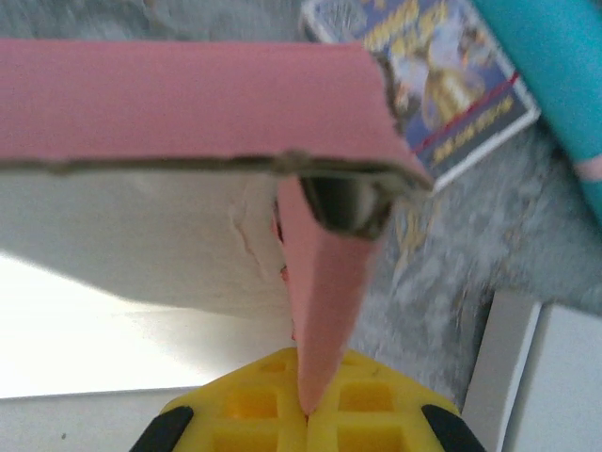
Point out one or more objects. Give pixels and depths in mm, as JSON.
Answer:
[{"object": "printed card", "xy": [428, 80], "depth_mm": 143}]

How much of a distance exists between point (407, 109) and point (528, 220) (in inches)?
3.20

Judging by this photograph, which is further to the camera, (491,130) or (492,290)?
(492,290)

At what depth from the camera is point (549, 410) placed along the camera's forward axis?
0.136m

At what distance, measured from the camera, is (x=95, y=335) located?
13.0 cm

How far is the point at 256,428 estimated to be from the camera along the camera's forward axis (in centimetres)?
5.9

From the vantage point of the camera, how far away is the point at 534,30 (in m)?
0.139

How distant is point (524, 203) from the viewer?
0.168m

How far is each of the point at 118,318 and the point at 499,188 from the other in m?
0.168

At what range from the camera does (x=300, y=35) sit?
0.155 metres

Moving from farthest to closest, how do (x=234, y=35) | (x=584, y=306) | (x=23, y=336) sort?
(x=584, y=306), (x=234, y=35), (x=23, y=336)

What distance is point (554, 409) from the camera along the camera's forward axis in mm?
136

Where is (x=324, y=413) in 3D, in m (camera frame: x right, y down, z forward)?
(0.004, 0.031, 0.061)

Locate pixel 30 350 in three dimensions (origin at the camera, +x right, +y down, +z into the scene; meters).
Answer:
(-0.096, 0.044, 0.128)

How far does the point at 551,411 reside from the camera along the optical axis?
0.445ft

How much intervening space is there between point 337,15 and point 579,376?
164mm

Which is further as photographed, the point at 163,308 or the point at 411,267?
the point at 411,267

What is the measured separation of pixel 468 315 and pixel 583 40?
0.384 feet
